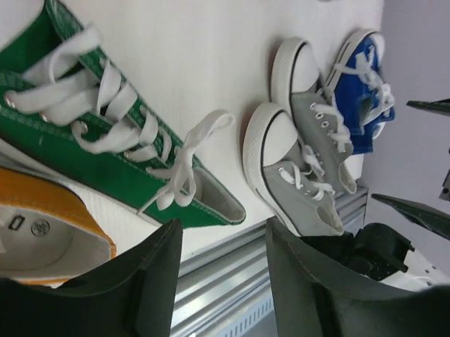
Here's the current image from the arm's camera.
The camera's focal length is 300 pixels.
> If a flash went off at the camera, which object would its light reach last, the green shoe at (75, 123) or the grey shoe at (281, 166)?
the grey shoe
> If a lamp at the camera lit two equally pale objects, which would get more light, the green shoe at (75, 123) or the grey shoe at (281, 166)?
the green shoe
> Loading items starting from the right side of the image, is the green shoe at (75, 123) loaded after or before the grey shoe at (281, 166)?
after
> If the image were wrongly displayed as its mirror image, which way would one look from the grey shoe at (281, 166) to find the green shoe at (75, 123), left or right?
right
